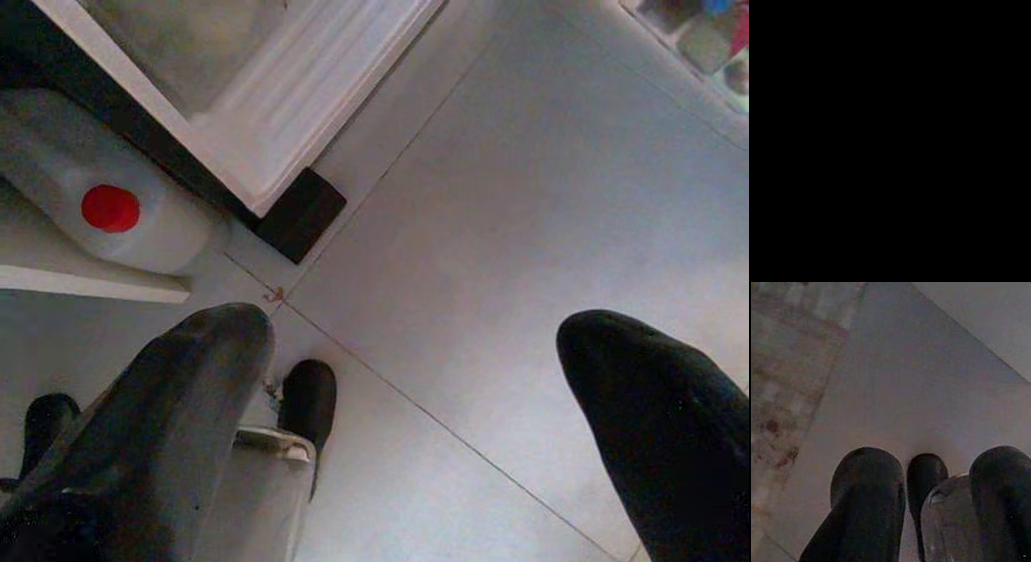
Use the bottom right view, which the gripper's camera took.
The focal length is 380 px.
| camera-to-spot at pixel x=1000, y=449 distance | 11cm |
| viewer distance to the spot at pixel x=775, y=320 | 64cm |
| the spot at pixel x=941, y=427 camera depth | 62cm |
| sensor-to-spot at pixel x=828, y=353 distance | 63cm |
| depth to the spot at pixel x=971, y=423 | 61cm |
